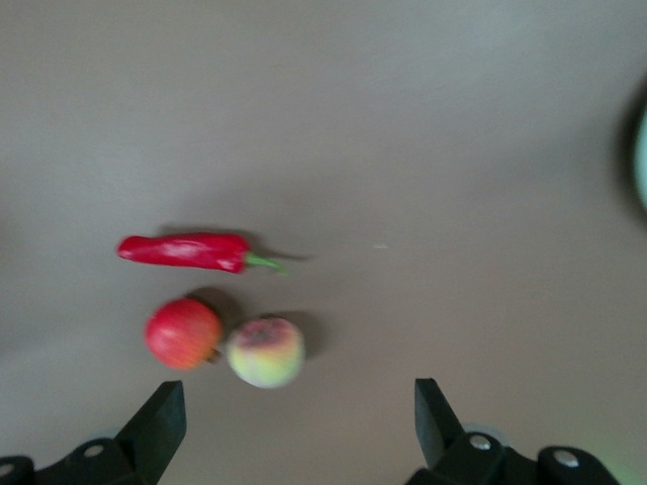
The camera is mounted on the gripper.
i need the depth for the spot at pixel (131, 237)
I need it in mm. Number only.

410

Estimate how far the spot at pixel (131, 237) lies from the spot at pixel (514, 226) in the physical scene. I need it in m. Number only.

0.404

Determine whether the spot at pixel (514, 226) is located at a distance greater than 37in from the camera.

no

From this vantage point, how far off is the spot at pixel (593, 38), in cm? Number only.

35.5

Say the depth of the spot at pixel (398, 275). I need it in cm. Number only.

43.7

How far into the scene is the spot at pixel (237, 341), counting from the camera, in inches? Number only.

16.8

